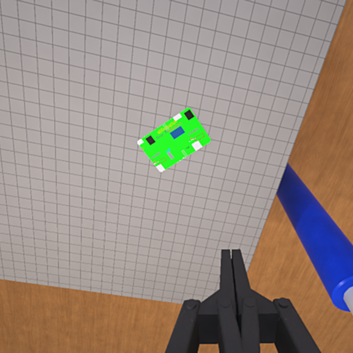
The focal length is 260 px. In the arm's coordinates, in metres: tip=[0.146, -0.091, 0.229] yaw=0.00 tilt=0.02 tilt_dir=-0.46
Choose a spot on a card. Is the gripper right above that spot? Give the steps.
Card: at (174, 140)
Going straight down, the gripper lands at: (215, 147)
Offset right in the image ≈ -0.056 m
Offset up in the image ≈ 0.013 m
Image right, in the arm's axes = (cos(yaw), sin(yaw)) = (cos(0.00), sin(0.00)) = (1.000, 0.000)
Image up, in the arm's axes = (-sin(yaw), cos(yaw)) = (0.000, 1.000)
Move = offset right × image right + offset up × image up = -0.056 × (1.000, 0.000) + 0.013 × (0.000, 1.000) = (-0.056, 0.013) m
New position = tip + move = (0.146, -0.091) + (-0.056, 0.013) = (0.090, -0.078) m
Length of the move = √((-0.056)² + 0.013²) = 0.057 m
Lined up (within 0.02 m)? 0.057 ≥ 0.02, so no
